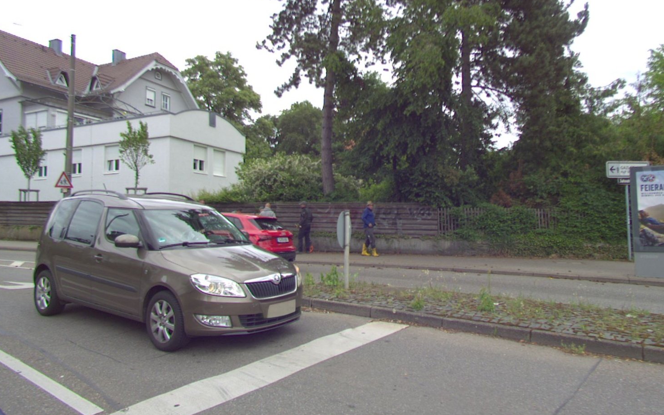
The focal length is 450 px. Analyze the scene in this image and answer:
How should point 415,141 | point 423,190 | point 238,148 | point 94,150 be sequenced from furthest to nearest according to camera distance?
point 238,148 > point 94,150 > point 423,190 > point 415,141

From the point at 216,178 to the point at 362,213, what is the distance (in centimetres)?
1594

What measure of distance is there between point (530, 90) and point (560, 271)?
633 cm

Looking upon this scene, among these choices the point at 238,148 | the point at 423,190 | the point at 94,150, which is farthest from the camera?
the point at 238,148

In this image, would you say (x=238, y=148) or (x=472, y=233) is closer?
(x=472, y=233)

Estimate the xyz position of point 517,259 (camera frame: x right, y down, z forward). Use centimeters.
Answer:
(591, 161, 1420)

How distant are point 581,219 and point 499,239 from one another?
9.21 ft

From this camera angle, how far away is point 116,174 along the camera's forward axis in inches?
1047

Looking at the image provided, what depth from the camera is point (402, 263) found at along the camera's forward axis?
1319 centimetres

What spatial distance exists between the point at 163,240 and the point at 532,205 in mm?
13171

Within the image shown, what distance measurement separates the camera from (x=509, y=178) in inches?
667

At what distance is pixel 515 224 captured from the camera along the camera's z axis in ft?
48.6

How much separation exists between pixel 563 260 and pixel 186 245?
40.2 ft

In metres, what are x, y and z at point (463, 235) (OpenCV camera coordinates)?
(4.39, 0.91, 14.95)

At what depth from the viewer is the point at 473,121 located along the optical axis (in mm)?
14388

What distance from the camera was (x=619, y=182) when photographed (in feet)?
47.8

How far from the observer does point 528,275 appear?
11.0m

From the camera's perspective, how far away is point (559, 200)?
48.6ft

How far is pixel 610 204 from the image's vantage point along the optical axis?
14.5 meters

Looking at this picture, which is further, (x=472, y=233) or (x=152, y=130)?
(x=152, y=130)

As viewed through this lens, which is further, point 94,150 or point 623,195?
point 94,150

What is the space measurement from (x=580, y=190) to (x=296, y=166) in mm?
10322

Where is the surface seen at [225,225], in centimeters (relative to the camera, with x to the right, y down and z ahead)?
(-141, 23, 612)
